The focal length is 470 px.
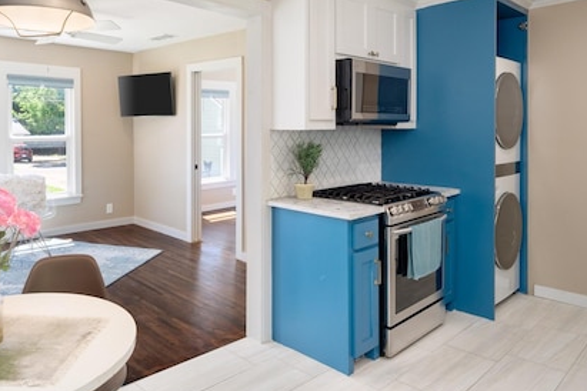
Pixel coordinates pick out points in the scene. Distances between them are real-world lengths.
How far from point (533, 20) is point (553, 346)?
2.52m

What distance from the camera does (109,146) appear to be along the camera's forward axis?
6.44 m

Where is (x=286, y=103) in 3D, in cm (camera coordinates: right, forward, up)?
(-5, 301, 59)

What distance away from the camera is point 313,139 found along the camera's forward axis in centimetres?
352

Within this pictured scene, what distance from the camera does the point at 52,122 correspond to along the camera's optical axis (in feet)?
19.3

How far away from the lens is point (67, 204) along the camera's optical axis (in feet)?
19.8

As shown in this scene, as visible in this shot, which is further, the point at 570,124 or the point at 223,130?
the point at 223,130

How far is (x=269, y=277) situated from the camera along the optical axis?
10.3 feet

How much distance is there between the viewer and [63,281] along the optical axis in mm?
2023

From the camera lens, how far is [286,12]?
2957 mm

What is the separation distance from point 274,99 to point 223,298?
1.85 metres

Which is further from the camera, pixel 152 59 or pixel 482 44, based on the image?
pixel 152 59

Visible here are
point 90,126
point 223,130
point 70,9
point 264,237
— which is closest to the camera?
point 70,9

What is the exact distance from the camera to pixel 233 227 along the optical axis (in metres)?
6.94

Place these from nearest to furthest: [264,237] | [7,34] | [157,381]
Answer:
[157,381] → [264,237] → [7,34]

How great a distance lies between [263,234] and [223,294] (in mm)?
1275

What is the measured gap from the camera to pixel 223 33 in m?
5.25

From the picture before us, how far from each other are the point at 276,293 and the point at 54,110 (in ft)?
14.7

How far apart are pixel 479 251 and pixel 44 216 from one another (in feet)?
14.4

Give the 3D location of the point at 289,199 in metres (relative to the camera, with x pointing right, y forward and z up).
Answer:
(-0.04, 3.21, -0.02)

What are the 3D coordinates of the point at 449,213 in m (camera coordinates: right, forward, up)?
(1.12, 3.61, -0.13)

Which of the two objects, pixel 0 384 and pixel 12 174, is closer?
pixel 0 384

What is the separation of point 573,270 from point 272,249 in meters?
2.54
